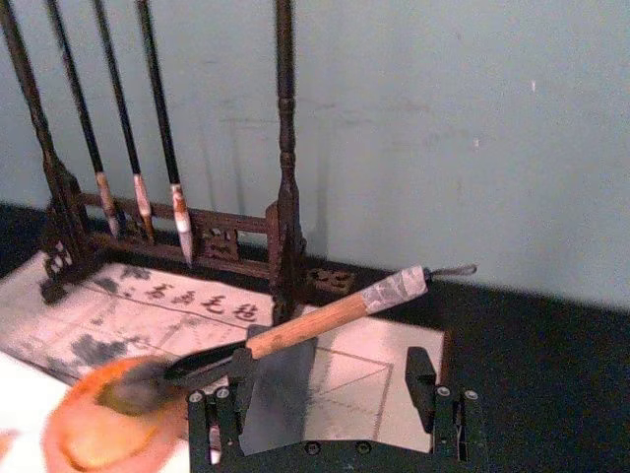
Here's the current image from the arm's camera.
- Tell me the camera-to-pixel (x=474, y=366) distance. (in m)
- 0.328 meters
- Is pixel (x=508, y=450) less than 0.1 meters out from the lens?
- no
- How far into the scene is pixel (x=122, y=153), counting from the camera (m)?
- 0.513 meters
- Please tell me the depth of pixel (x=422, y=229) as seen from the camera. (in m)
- 0.424 meters
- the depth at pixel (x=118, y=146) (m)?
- 0.510 meters
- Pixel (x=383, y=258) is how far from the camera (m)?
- 0.459 meters
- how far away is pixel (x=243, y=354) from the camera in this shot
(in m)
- 0.156 meters
